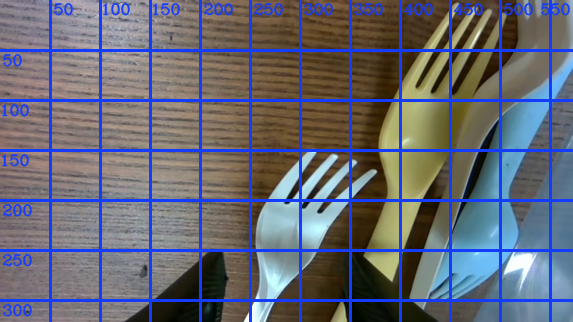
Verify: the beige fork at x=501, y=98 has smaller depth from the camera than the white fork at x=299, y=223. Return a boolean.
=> true
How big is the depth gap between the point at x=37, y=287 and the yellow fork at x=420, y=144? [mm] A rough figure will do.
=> by 22 mm
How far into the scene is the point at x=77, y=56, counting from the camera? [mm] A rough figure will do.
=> It's about 90 mm away.
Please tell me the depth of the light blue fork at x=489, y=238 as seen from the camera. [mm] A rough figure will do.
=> Roughly 109 mm from the viewpoint.
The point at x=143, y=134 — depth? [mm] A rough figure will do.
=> The depth is 99 mm.
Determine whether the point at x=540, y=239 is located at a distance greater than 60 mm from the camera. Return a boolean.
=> true
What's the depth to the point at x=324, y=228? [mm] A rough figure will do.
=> The depth is 112 mm.
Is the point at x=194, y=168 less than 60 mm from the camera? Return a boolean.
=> false
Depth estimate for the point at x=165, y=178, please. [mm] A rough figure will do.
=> Estimated at 105 mm.
